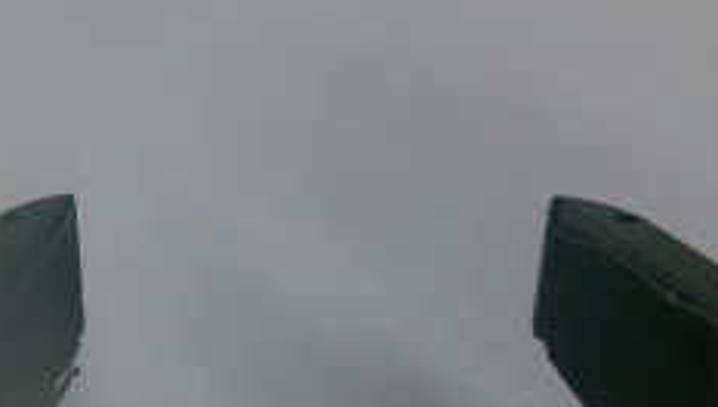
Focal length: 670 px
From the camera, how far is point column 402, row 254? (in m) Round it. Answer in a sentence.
Along the camera's viewing axis, point column 402, row 254 is 0.15 meters out.

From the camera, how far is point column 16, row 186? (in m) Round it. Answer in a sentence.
Along the camera's viewing axis, point column 16, row 186 is 0.15 meters out.

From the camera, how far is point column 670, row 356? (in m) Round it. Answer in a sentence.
Along the camera's viewing axis, point column 670, row 356 is 0.08 meters out.

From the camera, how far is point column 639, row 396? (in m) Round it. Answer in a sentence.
Along the camera's viewing axis, point column 639, row 396 is 0.08 meters out.

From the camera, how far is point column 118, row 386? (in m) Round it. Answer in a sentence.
Along the camera's viewing axis, point column 118, row 386 is 0.13 meters out.

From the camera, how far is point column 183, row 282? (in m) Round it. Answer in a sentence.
Along the camera's viewing axis, point column 183, row 282 is 0.14 meters out.

